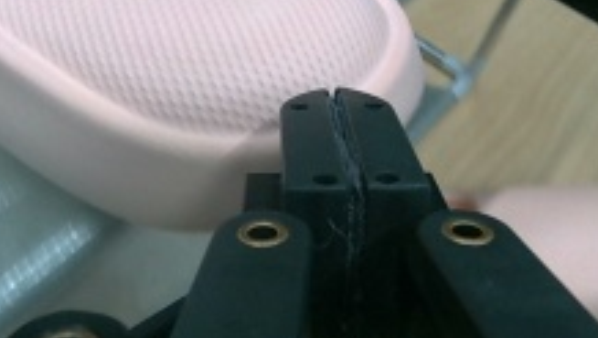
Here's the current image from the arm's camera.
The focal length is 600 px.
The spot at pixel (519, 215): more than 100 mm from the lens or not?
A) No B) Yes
B
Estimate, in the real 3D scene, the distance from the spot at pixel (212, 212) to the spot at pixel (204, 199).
4 mm.
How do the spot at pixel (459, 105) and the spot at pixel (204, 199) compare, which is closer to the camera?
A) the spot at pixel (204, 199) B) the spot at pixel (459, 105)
A
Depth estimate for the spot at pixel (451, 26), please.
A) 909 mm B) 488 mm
B
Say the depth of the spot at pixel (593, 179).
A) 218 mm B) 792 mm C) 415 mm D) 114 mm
C
